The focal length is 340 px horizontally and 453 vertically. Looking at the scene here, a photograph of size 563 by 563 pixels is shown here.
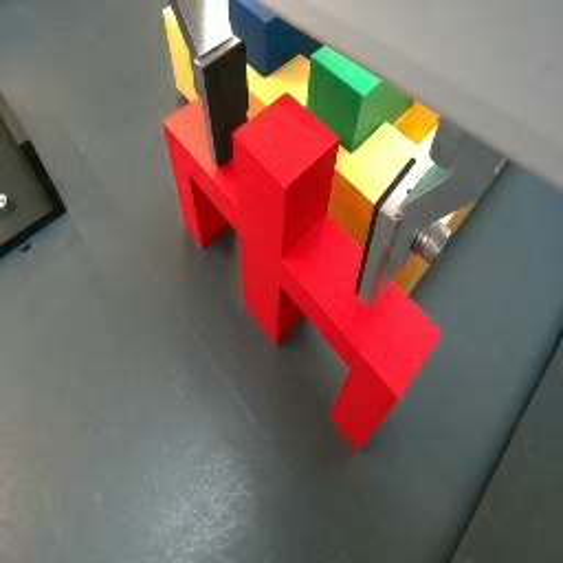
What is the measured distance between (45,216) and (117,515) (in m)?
0.158

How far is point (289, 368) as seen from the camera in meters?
0.200

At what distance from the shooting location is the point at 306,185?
0.133m

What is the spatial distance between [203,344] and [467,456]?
0.153 meters

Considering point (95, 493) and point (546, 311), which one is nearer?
point (95, 493)

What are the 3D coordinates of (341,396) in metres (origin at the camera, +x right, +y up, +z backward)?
(0.032, -0.042, -0.165)

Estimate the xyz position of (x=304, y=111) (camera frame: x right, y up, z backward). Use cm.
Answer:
(1.2, 5.2, -13.9)

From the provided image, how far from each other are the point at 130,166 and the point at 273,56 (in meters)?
0.126

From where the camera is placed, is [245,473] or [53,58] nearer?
[245,473]

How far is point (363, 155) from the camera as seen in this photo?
0.640 ft

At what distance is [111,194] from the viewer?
25.1 centimetres

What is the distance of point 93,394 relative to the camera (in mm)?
190

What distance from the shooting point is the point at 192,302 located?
0.708ft

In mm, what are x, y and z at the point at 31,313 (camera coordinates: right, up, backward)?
(-150, -15, -210)

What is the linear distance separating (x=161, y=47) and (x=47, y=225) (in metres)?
0.175

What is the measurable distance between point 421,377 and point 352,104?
0.122 m

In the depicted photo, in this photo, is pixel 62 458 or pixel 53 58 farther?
pixel 53 58

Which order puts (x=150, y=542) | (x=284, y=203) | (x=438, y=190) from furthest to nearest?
(x=150, y=542)
(x=284, y=203)
(x=438, y=190)

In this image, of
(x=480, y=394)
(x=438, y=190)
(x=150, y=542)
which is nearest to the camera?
(x=438, y=190)

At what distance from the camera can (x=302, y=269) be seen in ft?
0.484

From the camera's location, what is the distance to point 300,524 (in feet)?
0.549

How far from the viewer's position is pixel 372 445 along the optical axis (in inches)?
7.22

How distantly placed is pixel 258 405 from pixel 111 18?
0.337 m
